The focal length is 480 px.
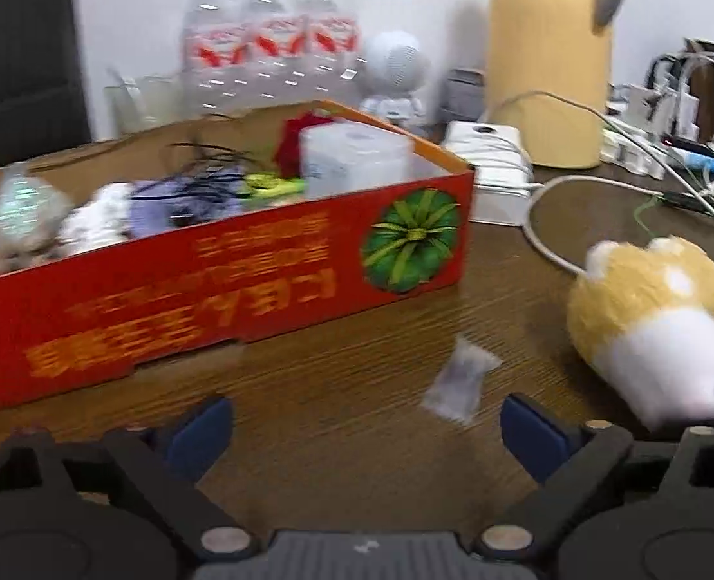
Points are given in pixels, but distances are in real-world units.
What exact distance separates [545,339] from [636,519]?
0.183m

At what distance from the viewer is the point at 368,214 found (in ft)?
0.726

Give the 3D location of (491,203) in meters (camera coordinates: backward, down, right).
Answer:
(-0.336, -0.063, 0.098)

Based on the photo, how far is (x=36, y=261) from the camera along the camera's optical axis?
0.303 metres

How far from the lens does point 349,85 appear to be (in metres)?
0.506

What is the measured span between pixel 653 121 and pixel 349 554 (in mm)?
565

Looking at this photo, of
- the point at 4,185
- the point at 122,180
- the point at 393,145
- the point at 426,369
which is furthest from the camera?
the point at 122,180

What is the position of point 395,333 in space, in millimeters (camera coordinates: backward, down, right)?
(-239, 22, 19)

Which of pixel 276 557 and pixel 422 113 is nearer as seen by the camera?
pixel 276 557

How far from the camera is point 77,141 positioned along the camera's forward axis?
0.346 m

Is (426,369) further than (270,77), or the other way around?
(270,77)

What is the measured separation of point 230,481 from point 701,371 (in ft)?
0.585

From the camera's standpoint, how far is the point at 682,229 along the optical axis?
0.342m

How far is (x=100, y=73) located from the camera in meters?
0.417

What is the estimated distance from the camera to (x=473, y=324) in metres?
0.244

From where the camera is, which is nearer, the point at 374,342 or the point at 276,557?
the point at 276,557

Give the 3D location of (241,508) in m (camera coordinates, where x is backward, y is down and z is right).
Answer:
(-0.156, 0.078, -0.042)

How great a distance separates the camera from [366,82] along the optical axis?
51.1cm

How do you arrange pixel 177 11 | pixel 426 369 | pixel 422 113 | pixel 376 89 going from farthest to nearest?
1. pixel 422 113
2. pixel 376 89
3. pixel 177 11
4. pixel 426 369

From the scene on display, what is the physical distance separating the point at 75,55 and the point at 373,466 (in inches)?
15.43

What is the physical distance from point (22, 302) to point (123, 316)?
4.7 centimetres

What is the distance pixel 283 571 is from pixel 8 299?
176 millimetres

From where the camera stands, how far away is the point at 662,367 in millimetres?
152
